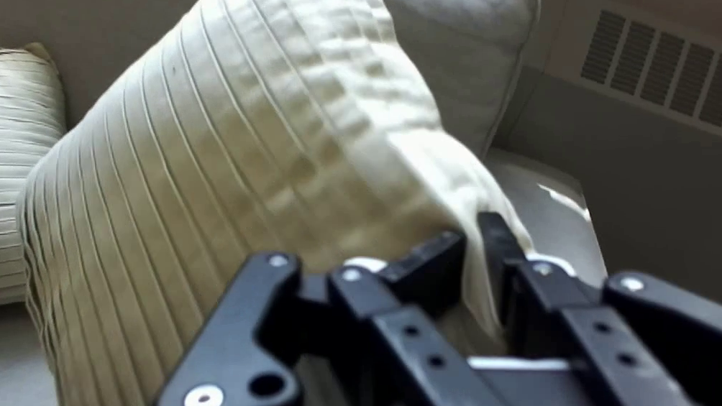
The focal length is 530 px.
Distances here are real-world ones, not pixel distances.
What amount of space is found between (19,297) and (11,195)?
0.104 m

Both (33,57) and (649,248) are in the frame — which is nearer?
(33,57)

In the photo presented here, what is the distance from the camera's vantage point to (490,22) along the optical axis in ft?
1.897

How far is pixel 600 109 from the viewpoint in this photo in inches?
33.51

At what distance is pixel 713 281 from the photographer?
3.375 ft

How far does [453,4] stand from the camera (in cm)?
57.0

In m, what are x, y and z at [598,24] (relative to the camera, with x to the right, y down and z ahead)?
(0.366, -0.276, 0.813)

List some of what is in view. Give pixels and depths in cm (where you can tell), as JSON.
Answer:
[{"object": "gripped pillow", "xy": [219, 156]}, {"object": "wall vent", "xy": [685, 80], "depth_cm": 82.6}]

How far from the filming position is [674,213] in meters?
0.946

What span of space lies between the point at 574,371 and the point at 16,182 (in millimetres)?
540

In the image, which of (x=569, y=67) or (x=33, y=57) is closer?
(x=33, y=57)

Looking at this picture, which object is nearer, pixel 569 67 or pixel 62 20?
pixel 62 20

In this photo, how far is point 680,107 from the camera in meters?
0.834

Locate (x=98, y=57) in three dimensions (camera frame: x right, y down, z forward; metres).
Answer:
(-0.282, -0.158, 0.567)

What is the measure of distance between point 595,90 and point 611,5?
0.422 feet

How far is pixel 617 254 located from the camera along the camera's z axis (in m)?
1.029

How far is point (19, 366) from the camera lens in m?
0.497

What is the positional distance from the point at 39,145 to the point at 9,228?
3.59 inches
